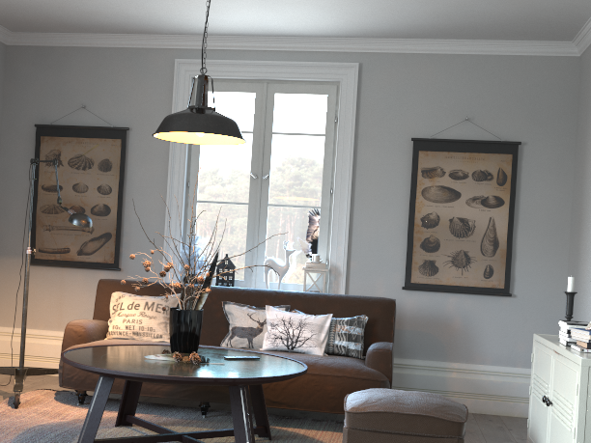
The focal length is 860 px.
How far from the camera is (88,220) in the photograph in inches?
206

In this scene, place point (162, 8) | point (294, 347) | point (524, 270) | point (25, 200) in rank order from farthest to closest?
1. point (25, 200)
2. point (524, 270)
3. point (162, 8)
4. point (294, 347)

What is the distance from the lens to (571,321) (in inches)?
151

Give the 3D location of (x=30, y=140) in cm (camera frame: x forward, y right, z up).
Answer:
(688, -215, 66)

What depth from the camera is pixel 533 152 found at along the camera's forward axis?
6.40 meters

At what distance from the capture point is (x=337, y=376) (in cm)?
517

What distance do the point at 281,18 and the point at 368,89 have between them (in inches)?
35.8

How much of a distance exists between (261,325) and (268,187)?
4.46 feet

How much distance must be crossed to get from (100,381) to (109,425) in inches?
34.8

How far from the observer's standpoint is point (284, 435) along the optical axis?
5010 millimetres

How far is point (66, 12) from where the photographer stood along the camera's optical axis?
6194mm

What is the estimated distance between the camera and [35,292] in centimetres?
681

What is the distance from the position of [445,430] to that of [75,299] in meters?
3.83

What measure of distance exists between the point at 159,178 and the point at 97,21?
4.16 ft

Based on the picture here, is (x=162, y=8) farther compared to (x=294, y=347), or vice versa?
(x=162, y=8)

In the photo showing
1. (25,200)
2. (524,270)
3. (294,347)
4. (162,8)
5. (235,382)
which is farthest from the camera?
(25,200)

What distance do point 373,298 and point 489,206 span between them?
3.89 feet

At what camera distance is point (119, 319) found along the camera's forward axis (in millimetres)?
5840

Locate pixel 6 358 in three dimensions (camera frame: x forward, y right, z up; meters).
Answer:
(6.79, -2.34, -1.11)

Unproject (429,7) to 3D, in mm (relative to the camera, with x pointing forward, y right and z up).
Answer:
(5664, 863, 1387)

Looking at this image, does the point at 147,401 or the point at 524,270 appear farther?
the point at 524,270

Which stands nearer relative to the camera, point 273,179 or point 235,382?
point 235,382

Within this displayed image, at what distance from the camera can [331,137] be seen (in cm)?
662
